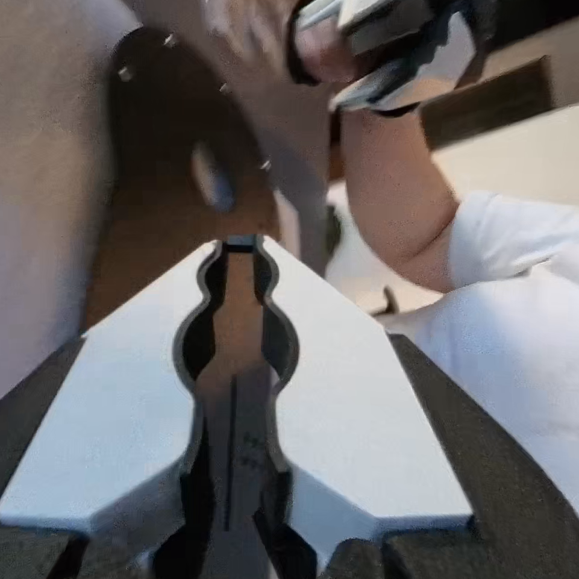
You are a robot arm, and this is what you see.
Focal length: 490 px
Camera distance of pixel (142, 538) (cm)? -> About 6.9 centimetres.
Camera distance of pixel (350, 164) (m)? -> About 0.454 metres.
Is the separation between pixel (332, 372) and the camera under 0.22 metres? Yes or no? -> Yes.
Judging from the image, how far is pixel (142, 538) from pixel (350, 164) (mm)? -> About 421 millimetres.
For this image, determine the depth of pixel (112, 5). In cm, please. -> About 22.6 centimetres.
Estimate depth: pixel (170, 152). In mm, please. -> About 227 millimetres.
